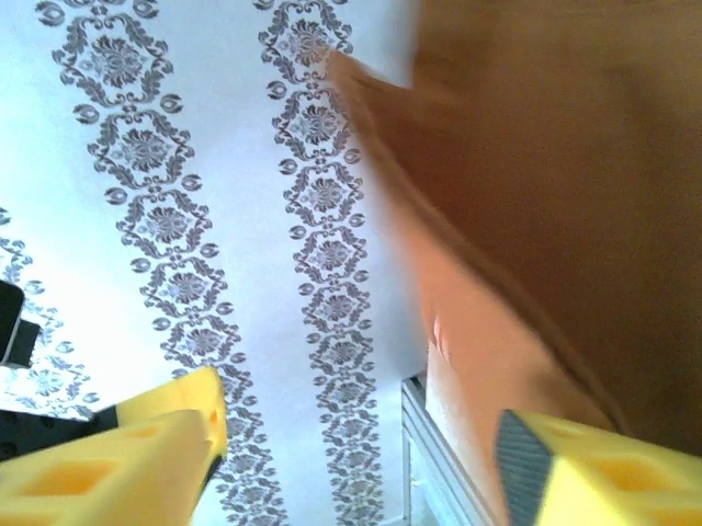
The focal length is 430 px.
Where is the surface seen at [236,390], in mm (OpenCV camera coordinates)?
(-118, 126, 442)

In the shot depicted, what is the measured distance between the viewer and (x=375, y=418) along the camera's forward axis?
52.8 cm

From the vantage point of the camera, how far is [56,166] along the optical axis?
30.3 cm

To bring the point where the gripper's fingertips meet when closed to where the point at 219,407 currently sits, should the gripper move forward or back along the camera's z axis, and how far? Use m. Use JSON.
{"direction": "forward", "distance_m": 0.087}

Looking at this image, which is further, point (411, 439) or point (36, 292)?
point (411, 439)

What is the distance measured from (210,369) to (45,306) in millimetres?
242

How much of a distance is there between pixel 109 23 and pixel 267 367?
317 mm

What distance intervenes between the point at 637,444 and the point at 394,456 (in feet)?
1.795

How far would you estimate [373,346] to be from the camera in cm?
47.5

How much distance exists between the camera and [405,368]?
506 millimetres

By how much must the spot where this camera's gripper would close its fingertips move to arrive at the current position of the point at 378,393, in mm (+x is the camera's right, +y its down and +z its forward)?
(32, 114, 417)

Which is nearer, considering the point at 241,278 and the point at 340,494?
the point at 241,278

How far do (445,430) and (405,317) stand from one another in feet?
0.402

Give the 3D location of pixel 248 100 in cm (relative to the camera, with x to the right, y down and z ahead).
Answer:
(-7.8, -12.7, 32.5)

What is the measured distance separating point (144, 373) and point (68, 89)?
0.804ft

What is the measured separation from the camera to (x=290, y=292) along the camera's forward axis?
41.1 cm

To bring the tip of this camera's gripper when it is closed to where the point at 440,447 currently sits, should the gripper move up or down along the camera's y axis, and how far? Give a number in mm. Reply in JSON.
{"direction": "down", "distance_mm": 147}

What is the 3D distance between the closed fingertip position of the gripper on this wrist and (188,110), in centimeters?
29.4

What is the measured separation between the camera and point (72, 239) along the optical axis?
0.328 metres

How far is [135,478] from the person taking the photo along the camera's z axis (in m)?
0.066

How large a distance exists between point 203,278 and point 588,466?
1.156ft

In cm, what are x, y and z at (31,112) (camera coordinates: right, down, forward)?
(-21.4, -10.4, 28.5)

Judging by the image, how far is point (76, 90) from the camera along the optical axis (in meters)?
0.288

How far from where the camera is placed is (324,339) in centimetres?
44.9
